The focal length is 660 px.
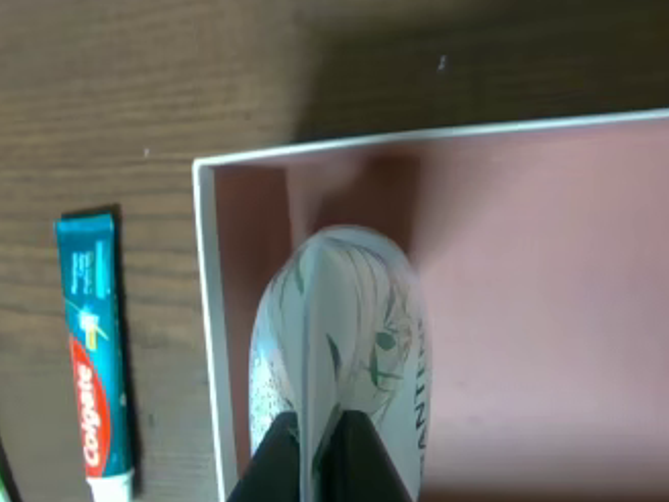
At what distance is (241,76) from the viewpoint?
295mm

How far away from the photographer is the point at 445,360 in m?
0.28

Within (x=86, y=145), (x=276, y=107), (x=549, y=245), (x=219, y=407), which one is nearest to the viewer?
(x=219, y=407)

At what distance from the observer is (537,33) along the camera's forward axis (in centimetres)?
26.4

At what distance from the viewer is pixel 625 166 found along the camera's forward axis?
0.26 meters

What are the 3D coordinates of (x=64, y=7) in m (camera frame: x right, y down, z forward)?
(-0.131, -0.118, 0.312)

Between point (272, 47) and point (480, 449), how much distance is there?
0.20 m

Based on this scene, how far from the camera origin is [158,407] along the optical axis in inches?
12.67

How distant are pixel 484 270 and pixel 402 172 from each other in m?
0.05

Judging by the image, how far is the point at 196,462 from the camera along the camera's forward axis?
32.0 centimetres

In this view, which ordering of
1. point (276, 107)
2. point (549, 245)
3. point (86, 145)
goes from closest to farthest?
point (549, 245) → point (276, 107) → point (86, 145)

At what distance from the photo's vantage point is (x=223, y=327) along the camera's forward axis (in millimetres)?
214

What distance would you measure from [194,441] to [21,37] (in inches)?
8.52

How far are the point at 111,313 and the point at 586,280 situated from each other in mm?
210

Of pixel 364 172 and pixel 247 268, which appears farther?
pixel 364 172

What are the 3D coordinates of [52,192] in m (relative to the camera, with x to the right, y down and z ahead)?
(-0.141, -0.029, 0.324)

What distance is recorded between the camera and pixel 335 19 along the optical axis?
28.2 centimetres

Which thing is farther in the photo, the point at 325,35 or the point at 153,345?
the point at 153,345

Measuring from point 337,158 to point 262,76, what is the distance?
51mm

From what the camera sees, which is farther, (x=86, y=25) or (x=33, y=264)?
(x=33, y=264)

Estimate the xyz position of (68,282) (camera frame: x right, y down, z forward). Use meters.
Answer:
(-0.127, 0.015, 0.313)

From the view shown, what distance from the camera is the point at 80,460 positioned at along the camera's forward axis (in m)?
0.34

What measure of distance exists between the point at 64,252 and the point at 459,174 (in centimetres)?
19.0
